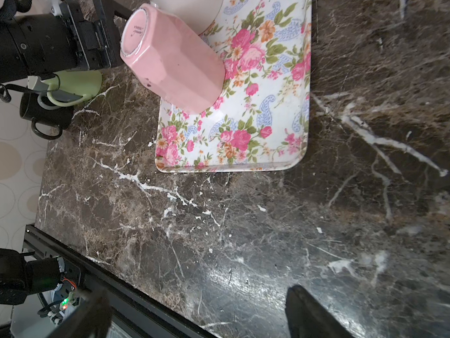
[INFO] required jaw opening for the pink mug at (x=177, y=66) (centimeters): 8.2
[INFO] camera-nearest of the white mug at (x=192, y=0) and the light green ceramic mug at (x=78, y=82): white mug
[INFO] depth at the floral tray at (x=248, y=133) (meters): 0.255
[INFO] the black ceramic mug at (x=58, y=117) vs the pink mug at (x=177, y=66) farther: black ceramic mug
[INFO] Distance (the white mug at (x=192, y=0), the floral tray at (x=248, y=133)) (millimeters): 181
